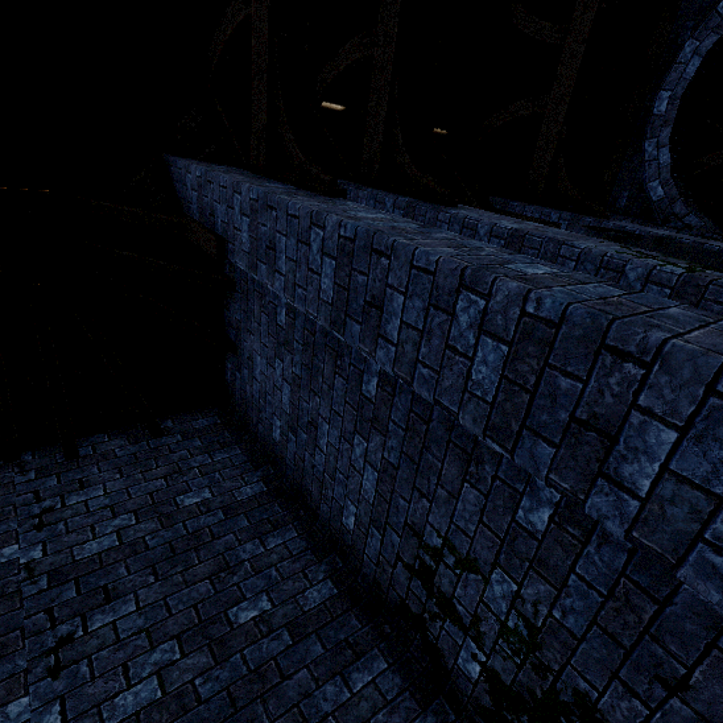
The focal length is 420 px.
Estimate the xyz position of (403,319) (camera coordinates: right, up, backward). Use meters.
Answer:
(0.25, 0.25, -2.51)

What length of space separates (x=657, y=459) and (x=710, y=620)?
84 centimetres

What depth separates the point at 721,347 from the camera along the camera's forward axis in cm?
144

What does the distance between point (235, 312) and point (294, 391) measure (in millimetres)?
1659

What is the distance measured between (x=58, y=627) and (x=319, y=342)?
3.12 metres

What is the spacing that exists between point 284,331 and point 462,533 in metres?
2.68

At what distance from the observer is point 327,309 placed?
3.17 metres

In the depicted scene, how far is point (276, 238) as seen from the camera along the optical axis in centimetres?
364

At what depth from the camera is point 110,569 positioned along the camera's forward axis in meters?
3.94

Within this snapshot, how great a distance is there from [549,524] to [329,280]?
212cm

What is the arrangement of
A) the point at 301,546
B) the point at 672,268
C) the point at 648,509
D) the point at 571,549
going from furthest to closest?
the point at 301,546, the point at 672,268, the point at 571,549, the point at 648,509

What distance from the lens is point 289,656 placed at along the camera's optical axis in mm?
3427

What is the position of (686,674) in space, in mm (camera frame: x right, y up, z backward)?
(1457, -1401, -1795)

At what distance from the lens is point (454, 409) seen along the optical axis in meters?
2.29

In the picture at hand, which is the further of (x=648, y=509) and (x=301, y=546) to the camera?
(x=301, y=546)

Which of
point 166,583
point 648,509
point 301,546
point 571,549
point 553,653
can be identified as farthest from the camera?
point 301,546

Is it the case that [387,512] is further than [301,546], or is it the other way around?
[301,546]

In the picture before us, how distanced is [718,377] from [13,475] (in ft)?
20.4

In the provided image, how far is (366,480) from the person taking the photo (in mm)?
3681

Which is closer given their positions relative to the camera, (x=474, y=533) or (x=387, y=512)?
(x=474, y=533)

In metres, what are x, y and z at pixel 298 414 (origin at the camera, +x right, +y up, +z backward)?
(-0.66, -0.57, -4.54)

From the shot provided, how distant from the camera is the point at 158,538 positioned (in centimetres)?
429

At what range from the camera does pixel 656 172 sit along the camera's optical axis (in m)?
8.60
